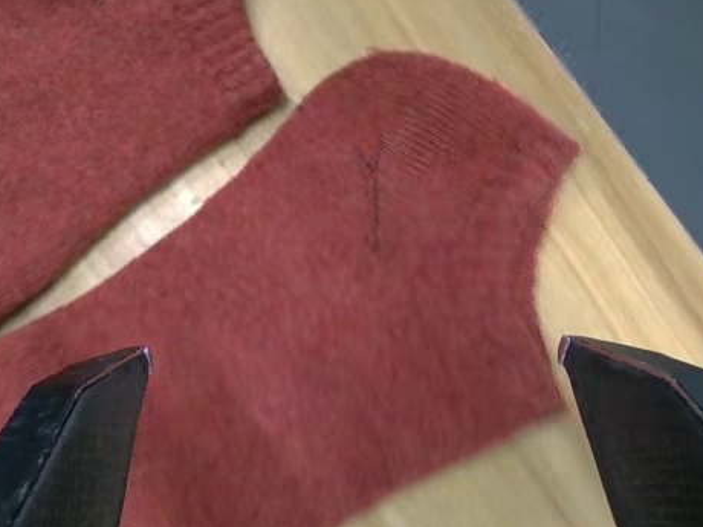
Q1. Need the closer of the spot at pixel (233, 92) and the spot at pixel (104, 506) to the camera.
A1. The spot at pixel (104, 506).

Q2. How far back from the lens is the spot at pixel (391, 404) (inches)? Roughly is fine. Spell it out.
A2. Six inches.

Q3. depth of the spot at pixel (233, 480)
Report lengths in inches. Roughly is fine. Spell it out.
A3. Six inches.

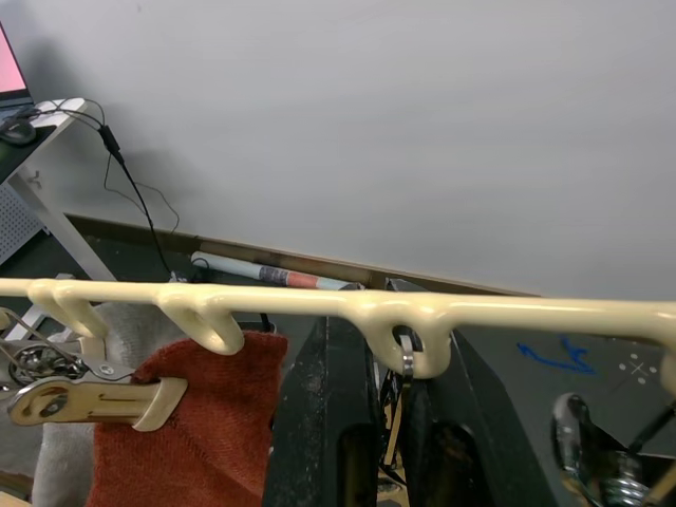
Q4. Need the closer of the spot at pixel (266, 255) and the spot at pixel (244, 452) to the camera.
A4. The spot at pixel (244, 452).

Q5. How far back from the lens is the spot at pixel (116, 375) (inches)? Roughly is fine. Spell it out.
A5. Four inches.

Q6. depth of the spot at pixel (204, 258)
Report lengths in inches. Roughly is fine. Spell it out.
A6. Fifty inches.

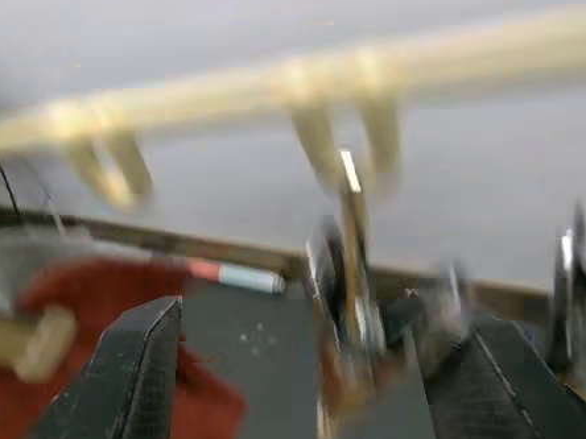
Q7. How far back from the lens is the spot at pixel (429, 326) (inches)? Roughly is fine. Spell it out.
A7. Three inches.

Q8. depth of the spot at pixel (169, 121)
Report lengths in inches. Roughly is fine. Spell it out.
A8. Three inches.

